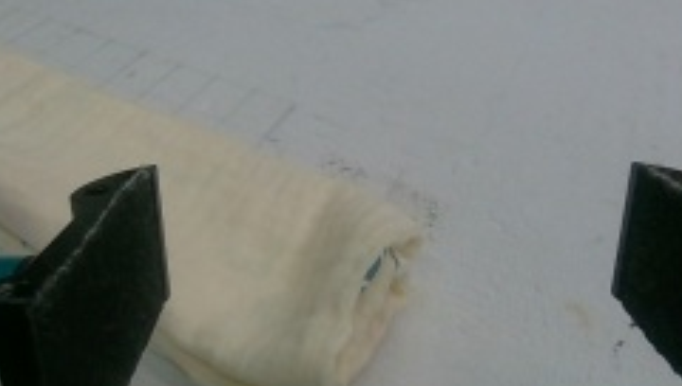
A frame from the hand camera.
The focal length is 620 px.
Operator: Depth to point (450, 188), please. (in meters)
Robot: About 0.225 m
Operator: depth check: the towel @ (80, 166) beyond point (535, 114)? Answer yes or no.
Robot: No
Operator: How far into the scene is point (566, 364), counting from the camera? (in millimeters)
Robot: About 177 mm
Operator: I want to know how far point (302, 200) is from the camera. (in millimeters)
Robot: About 194 mm
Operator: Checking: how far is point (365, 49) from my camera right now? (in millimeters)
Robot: About 287 mm
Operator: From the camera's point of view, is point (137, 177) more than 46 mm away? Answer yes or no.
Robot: Yes
